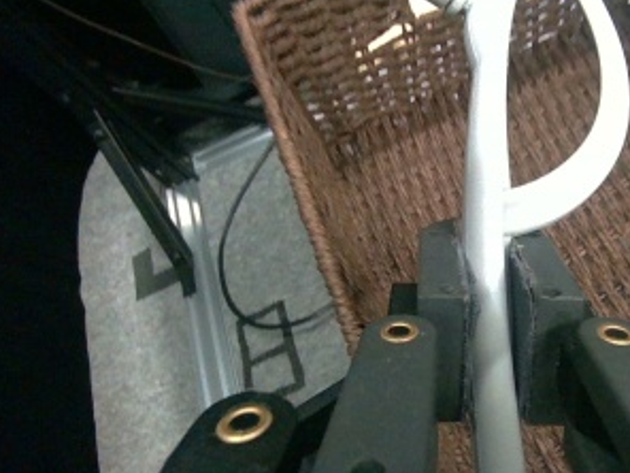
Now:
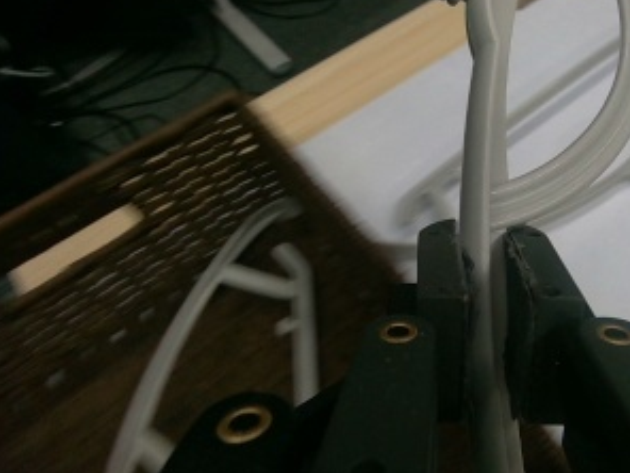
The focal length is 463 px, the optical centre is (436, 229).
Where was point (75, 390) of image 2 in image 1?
[422, 130]
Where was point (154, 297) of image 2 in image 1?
hidden
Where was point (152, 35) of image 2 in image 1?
out of view
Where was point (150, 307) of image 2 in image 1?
hidden
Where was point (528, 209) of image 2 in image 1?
moved
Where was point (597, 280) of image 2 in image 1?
out of view
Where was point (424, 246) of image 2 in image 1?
on the gripper
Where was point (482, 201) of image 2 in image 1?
moved
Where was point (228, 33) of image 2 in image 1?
out of view
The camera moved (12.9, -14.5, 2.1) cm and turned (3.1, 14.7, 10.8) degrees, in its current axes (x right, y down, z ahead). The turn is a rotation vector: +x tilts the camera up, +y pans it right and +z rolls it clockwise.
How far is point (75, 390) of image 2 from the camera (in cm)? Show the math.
In image 1: (422, 130)
Lens distortion: small
Corrected for the turn = (422, 130) rotated by (-3.1, -14.7, -10.8) degrees = (284, 168)
Parallax in y = 168 - 390 = -222 px
Pixels from centre = 168 - 229 = -61 px
Depth = (focal length * move down - pixels from centre * move ahead) / parallax = (463 * (-14.5) - (-61) * 2.1) / (-222) = (-6713.5 - (-128.1)) / (-222) = -6585.4 / (-222) = 29.7 cm
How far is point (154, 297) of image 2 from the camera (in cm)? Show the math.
In image 1: hidden, so can't triangulate
Depth ≈ 31.6 cm
